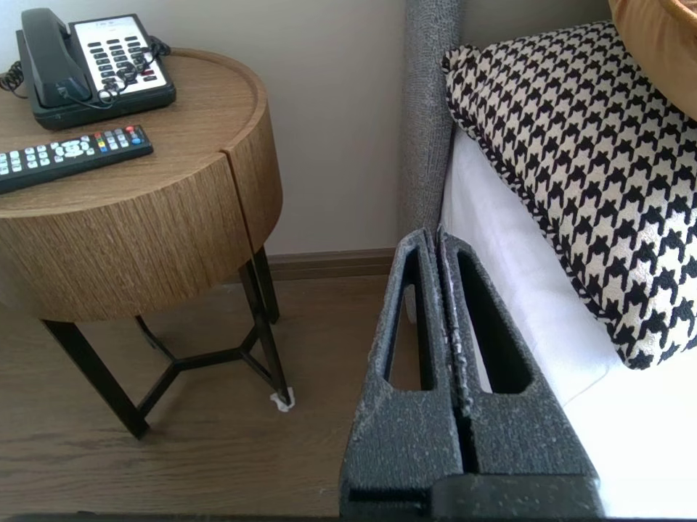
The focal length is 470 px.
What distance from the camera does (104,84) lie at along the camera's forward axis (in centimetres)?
57.8

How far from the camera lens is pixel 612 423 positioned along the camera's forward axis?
0.297 metres

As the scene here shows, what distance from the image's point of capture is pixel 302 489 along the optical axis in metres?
0.836

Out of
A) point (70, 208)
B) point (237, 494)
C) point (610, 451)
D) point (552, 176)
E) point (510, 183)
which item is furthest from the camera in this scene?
point (237, 494)

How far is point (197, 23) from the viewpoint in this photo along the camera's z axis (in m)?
0.781

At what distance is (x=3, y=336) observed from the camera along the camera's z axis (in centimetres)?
111.7

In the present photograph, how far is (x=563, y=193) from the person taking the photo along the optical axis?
337mm

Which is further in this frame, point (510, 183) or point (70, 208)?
point (70, 208)

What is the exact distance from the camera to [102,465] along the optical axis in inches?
35.36

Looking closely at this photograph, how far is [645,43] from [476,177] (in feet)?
0.830

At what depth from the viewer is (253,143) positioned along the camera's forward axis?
1.828 ft

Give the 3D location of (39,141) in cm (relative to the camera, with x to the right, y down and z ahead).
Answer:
(-35.0, -13.7, 56.1)

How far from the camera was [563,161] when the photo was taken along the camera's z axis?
0.350 m

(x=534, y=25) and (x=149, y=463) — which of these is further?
(x=149, y=463)

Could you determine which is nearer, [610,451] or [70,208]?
[610,451]

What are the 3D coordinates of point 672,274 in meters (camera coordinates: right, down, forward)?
(0.203, 0.008, 0.275)

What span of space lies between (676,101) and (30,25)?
2.331 feet

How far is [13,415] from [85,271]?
685 millimetres

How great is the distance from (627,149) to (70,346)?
29.73 inches

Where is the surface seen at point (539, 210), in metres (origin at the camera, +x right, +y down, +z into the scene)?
(0.152, -0.040, 0.357)

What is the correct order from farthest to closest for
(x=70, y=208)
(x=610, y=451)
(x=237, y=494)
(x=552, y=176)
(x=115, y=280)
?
(x=237, y=494) > (x=115, y=280) > (x=70, y=208) > (x=552, y=176) > (x=610, y=451)

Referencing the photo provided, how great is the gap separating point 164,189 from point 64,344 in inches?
15.05

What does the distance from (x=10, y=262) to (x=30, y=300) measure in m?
0.061
